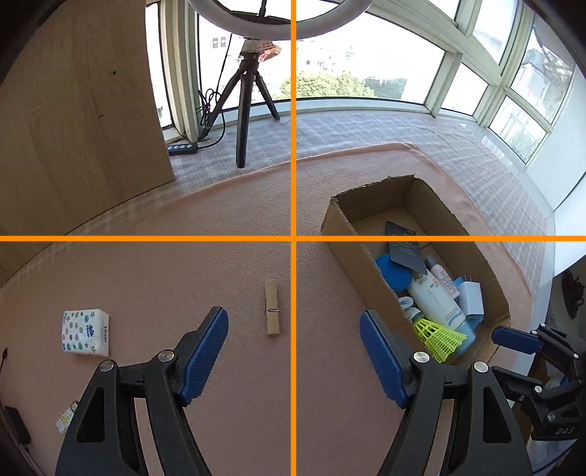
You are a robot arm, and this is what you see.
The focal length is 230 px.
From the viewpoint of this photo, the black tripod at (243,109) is 11.9 in away.
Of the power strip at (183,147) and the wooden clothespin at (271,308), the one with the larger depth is the power strip.
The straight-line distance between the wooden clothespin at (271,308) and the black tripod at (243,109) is 11.7 in.
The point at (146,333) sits 7.8 in from the camera.
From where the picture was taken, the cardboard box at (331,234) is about 10.3 in away.
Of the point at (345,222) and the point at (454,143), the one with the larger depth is the point at (454,143).
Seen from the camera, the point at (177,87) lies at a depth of 11.0 in.
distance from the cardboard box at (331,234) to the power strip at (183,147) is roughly 12.4 in
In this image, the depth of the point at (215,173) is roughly 13.2 in.
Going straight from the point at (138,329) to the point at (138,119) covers 10.8 in.
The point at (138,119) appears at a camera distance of 8.7 in.
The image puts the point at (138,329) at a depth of 7.8 in.
